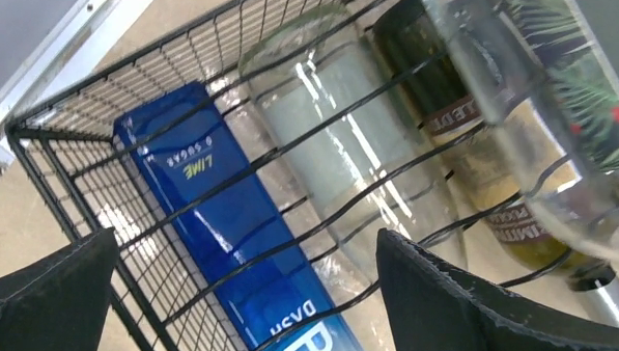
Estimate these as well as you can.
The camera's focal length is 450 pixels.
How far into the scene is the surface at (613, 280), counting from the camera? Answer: 30.8 centimeters
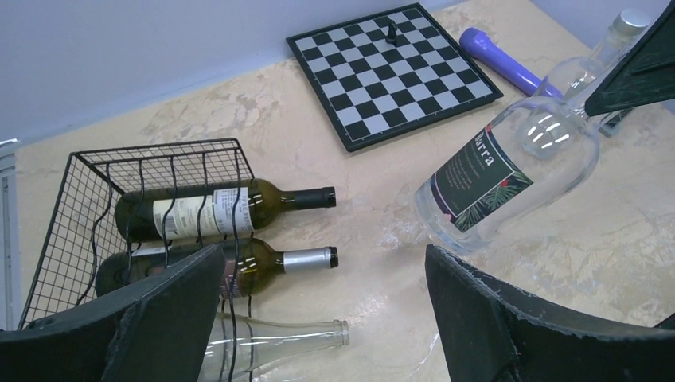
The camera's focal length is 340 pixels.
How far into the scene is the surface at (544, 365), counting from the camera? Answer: 6.3 centimeters
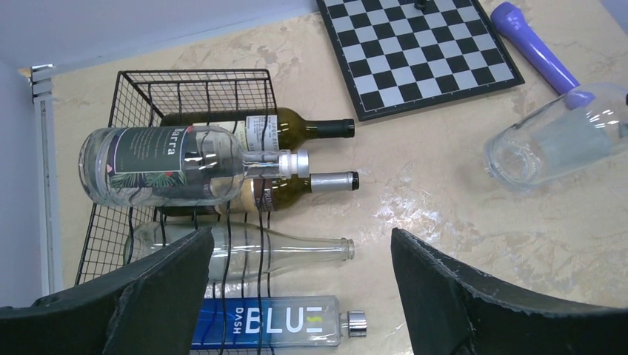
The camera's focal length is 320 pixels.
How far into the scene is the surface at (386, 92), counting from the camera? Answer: 56.1 centimeters
